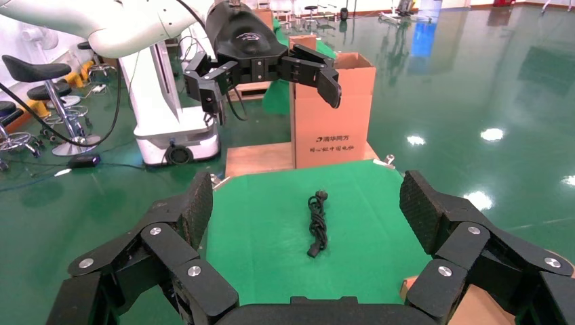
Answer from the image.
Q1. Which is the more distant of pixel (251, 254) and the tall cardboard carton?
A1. the tall cardboard carton

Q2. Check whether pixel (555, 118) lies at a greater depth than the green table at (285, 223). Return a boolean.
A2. true

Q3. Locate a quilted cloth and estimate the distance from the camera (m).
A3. not visible

